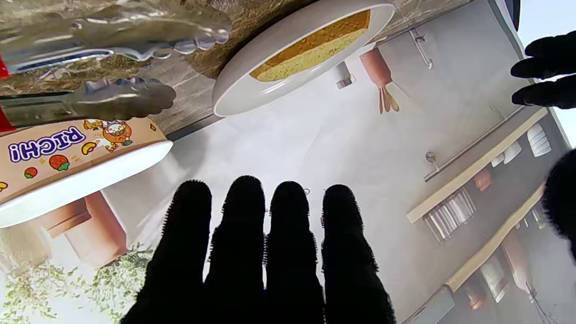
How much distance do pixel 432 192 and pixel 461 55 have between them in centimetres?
43.6

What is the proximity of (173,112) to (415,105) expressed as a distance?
0.648 meters

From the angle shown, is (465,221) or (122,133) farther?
(465,221)

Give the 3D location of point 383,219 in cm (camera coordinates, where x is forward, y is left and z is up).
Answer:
(71.7, -23.6, -14.3)

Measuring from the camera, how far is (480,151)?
2.773 feet

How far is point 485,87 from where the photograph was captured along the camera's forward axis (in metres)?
0.889

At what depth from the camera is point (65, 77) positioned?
206 millimetres

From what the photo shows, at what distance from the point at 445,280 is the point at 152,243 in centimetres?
71.1

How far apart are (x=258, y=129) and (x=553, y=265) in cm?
100.6

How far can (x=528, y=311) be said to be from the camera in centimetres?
81.9

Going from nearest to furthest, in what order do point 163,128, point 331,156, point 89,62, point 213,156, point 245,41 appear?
1. point 89,62
2. point 245,41
3. point 163,128
4. point 213,156
5. point 331,156

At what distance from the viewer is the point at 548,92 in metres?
0.262

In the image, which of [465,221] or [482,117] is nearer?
[465,221]

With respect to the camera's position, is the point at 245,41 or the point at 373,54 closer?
the point at 245,41

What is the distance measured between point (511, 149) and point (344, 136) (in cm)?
57.5

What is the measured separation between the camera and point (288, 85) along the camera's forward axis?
48.0 cm

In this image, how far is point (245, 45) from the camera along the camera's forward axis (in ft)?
0.987

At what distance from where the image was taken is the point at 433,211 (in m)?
0.756

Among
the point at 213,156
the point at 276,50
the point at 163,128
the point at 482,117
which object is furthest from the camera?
the point at 482,117

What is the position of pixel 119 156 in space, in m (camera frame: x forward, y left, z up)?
(0.268, 0.153, 0.005)

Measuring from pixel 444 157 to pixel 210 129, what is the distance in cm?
62.5

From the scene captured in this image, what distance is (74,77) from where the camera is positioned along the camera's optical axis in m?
0.211

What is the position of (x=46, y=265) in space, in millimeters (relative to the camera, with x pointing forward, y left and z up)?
(517, 429, -184)
